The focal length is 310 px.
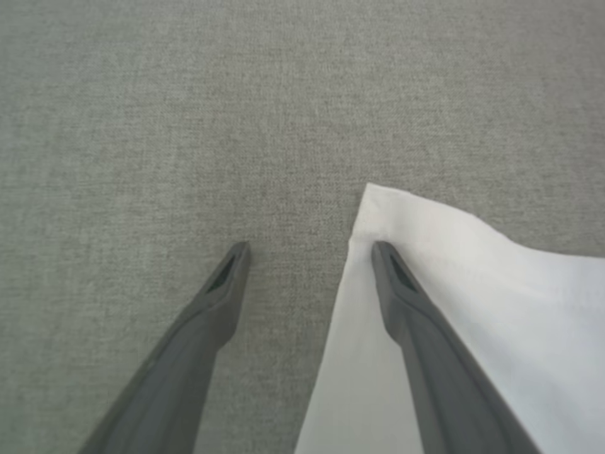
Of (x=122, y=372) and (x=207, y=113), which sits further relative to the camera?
(x=207, y=113)

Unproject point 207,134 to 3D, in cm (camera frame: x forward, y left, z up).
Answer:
(12.1, 3.8, 3.7)

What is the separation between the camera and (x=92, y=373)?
0.10 meters

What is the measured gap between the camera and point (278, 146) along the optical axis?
12.1 centimetres

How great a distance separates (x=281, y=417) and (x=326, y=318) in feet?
0.11

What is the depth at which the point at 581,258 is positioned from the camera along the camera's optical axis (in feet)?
0.36

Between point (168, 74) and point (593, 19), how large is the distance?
0.20 metres

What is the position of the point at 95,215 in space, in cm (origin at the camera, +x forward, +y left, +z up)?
(11.4, 7.7, 0.4)

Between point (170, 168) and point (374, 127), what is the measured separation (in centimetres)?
8.2

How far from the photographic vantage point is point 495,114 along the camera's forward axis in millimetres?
123

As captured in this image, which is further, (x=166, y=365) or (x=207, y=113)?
(x=207, y=113)

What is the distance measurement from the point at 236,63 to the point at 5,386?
147mm

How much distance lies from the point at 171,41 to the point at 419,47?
109mm

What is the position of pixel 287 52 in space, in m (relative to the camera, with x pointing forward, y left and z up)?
(0.129, 0.007, 0.075)

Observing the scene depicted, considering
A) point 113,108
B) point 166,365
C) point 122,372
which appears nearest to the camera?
point 166,365

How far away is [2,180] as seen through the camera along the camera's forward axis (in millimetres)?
117

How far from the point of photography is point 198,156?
0.12m

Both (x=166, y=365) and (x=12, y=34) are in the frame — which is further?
(x=12, y=34)

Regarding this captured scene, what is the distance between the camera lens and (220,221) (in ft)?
0.37

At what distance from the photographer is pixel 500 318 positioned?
0.10 m

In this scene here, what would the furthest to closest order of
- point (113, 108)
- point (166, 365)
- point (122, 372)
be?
point (113, 108) → point (122, 372) → point (166, 365)

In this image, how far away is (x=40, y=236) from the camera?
0.11 metres

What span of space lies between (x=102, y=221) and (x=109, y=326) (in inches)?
1.49
